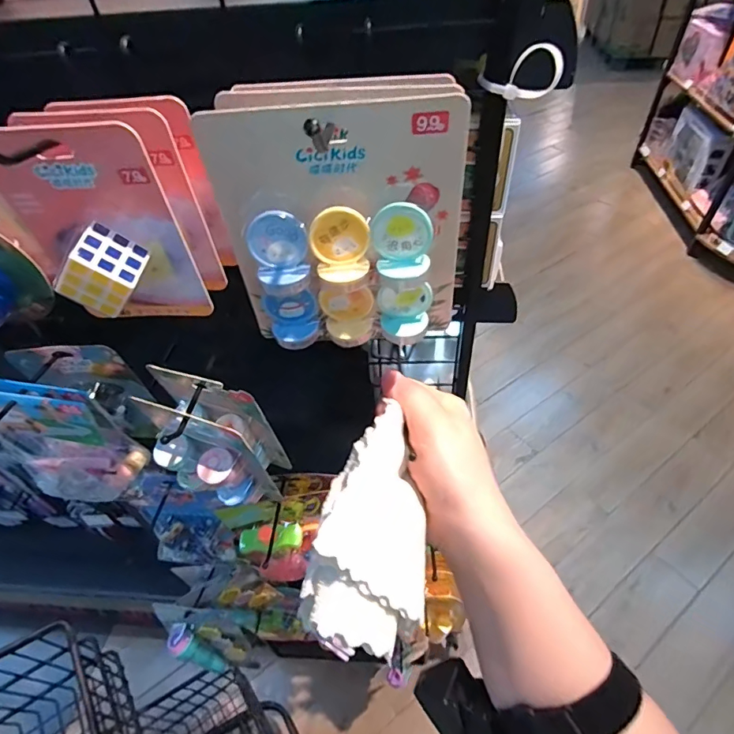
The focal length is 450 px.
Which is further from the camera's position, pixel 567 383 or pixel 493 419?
pixel 567 383

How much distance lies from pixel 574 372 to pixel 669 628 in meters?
1.125

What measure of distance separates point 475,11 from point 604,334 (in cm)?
245.5

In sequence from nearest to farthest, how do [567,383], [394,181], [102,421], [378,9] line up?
1. [394,181]
2. [378,9]
3. [102,421]
4. [567,383]

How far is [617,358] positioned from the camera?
227.7 cm

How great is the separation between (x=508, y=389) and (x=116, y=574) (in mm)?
1691

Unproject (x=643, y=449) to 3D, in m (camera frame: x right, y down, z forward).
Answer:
(1.165, 0.347, 1.900)

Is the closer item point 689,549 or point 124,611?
point 124,611

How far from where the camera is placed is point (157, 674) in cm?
134.4

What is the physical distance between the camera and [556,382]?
2158mm

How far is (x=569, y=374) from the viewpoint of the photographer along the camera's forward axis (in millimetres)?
2200

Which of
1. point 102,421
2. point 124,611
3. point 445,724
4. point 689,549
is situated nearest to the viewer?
point 445,724

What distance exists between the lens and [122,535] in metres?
1.396

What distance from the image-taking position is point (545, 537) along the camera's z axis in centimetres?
151.5

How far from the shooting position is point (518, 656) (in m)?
0.239

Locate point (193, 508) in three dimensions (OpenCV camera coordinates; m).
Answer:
(-0.217, 0.178, 0.566)

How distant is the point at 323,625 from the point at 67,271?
20.9 cm

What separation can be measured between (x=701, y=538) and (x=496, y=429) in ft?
2.581

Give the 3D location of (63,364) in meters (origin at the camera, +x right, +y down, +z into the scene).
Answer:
(-0.272, -0.002, 0.405)

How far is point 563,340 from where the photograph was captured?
2.373 metres

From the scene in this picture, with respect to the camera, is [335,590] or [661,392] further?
[661,392]

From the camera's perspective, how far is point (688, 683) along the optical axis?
128.4cm

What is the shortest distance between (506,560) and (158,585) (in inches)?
56.74
